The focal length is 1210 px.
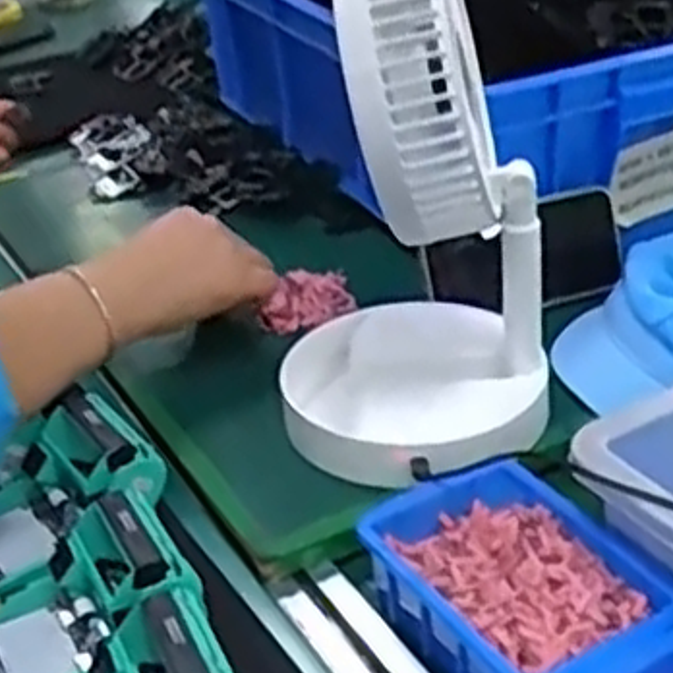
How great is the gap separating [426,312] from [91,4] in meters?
0.903

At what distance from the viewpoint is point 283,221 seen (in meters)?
0.962

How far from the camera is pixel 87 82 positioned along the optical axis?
1160mm

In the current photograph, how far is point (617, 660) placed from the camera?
0.506 m

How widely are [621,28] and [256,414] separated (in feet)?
1.271

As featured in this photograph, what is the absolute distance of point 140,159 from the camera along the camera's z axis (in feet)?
3.354

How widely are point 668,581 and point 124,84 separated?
2.686 ft

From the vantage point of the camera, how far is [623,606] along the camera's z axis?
0.547 metres

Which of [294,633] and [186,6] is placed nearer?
[294,633]

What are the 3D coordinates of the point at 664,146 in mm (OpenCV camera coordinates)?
(231, -134, 840)

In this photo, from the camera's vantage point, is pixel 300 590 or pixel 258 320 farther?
pixel 258 320

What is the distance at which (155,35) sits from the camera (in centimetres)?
122.3

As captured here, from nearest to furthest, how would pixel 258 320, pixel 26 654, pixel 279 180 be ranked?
pixel 26 654 < pixel 258 320 < pixel 279 180

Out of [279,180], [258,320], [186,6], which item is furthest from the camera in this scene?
[186,6]

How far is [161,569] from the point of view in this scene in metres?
0.540

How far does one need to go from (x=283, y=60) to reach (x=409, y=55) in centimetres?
50.8

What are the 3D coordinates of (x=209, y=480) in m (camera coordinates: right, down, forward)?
(-0.073, 0.084, 0.711)

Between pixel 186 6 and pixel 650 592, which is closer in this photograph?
pixel 650 592

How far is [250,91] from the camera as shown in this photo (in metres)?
1.104

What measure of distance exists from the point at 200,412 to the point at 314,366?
76 millimetres

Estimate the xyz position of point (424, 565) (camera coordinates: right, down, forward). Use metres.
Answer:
(0.043, 0.111, 0.584)

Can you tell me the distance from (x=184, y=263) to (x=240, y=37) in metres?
0.391

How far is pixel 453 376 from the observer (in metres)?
0.721
